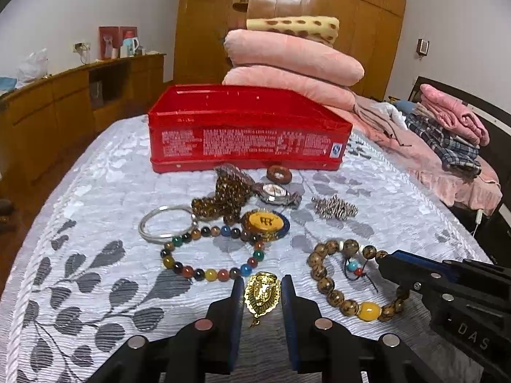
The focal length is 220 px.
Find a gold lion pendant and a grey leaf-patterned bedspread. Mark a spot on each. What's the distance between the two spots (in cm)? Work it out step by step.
Gold lion pendant: pixel (262, 295), depth: about 11.7 cm
Grey leaf-patterned bedspread: pixel (91, 253), depth: about 13.4 cm
Gap across the image: about 13.3 cm
Depth gap = 13.4 - 11.7 = 1.7 cm
Straight-line distance = sqrt(gap across the image^2 + depth gap^2) = sqrt(13.3^2 + 1.7^2) = 13.4 cm
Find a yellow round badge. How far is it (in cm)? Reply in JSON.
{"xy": [262, 222], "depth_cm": 17.9}
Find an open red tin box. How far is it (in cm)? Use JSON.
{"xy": [248, 144], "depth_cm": 23.1}
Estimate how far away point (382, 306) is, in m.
0.136
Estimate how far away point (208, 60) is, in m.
2.912
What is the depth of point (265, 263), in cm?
15.7
